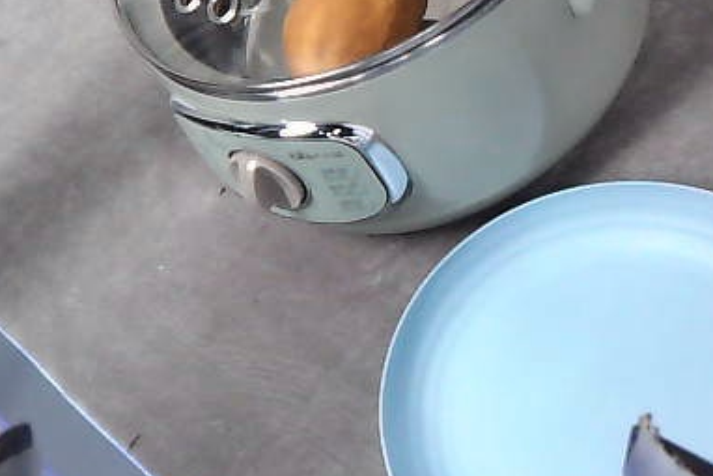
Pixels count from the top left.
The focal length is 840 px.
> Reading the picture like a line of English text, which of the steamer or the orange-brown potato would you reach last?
The steamer
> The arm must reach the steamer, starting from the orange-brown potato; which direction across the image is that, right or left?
Right
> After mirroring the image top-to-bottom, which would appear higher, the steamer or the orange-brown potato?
The steamer
